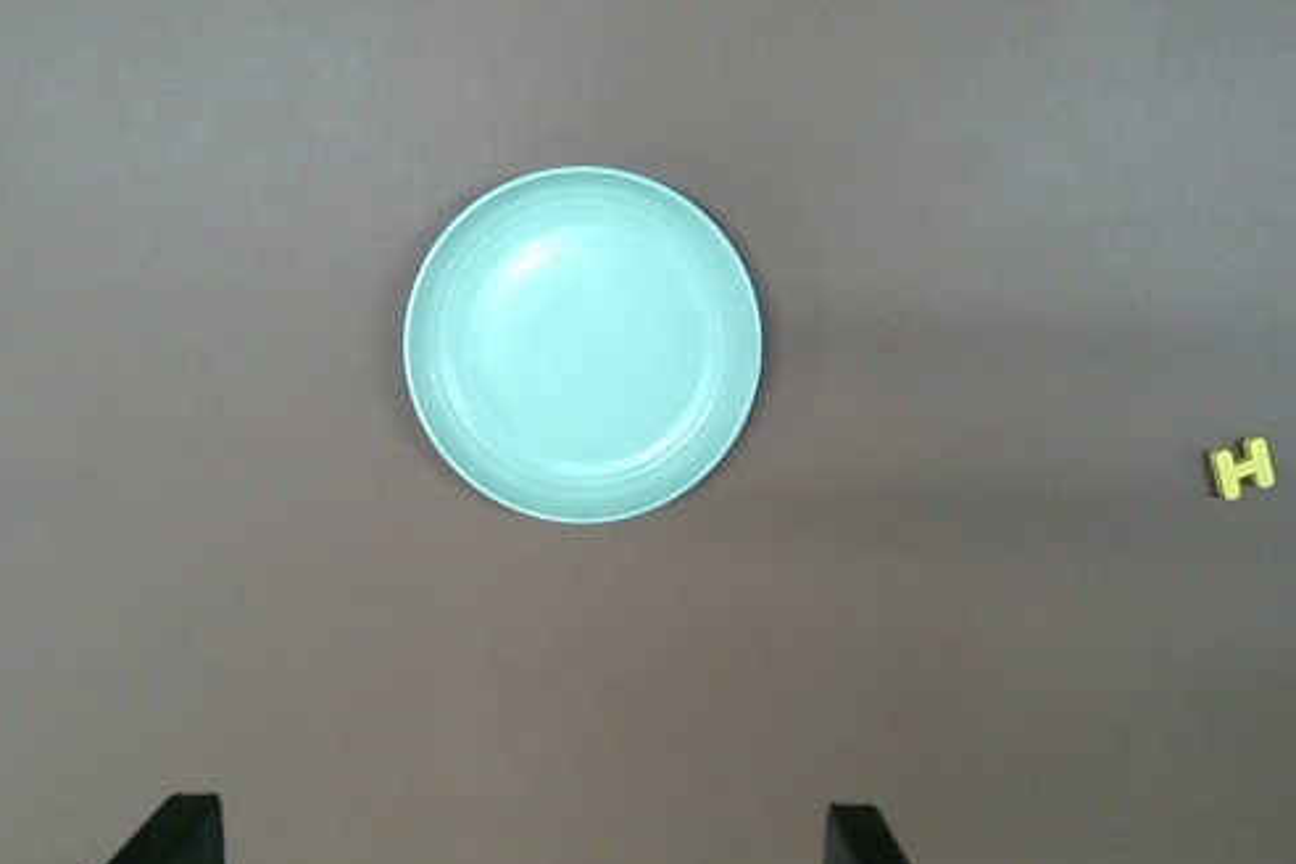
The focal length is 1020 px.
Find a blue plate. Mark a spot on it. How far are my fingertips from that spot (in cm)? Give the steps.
Where the fingertips would meet: pixel (526, 855), depth ≈ 16.4 cm
Blue plate: pixel (586, 333), depth ≈ 58.5 cm
Ahead = object depth - fingertip depth = 58.5 - 16.4 = 42.1 cm
Right of the fingertips ≈ 0.8 cm
Down from the fingertips ≈ -14.0 cm
Straight-line distance = √(ahead² + right² + down²) = √(42.1² + 0.8² + (-14.0)²) = 44.4 cm
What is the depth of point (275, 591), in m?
0.626
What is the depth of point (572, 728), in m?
0.647
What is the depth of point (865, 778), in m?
0.654
